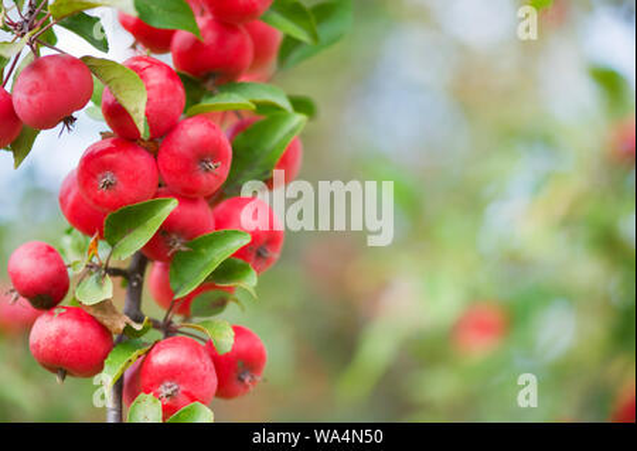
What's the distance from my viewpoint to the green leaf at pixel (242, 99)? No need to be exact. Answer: about 46 centimeters
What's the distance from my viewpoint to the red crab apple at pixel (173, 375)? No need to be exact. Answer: about 44 centimeters
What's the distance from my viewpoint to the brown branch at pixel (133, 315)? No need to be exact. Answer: about 46 centimeters
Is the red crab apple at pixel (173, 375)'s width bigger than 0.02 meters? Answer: yes
